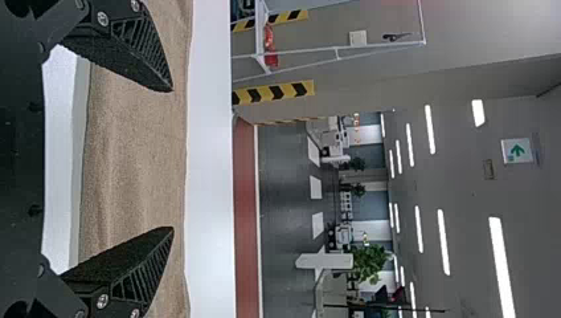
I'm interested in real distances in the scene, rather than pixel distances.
Input: what is distance between the spot at 315,297 and the spot at 446,32
Use a full sentence.
Output: From the spot at 315,297 to the spot at 446,32 it is 5.51 meters.
Input: So which is further, the spot at 298,92 or the spot at 315,297? Use a full sentence.
Output: Of the spot at 298,92 and the spot at 315,297, the more remote from the camera is the spot at 315,297.
Input: Looking from the camera, how much further away is the spot at 345,182 than the spot at 446,32? Use a full sentence.
Output: Along the optical axis, the spot at 345,182 lies beyond the spot at 446,32 by 7.51 meters.
Input: Of the spot at 320,35 and the spot at 474,149, which has the smaller depth? Use a full sentence.
Output: When the spot at 320,35 and the spot at 474,149 are compared by distance to the camera, the closer is the spot at 320,35.
Input: i need the depth for the spot at 431,58
Use a full sentence.
Output: Relative to the camera, the spot at 431,58 sits at a depth of 2.01 meters.
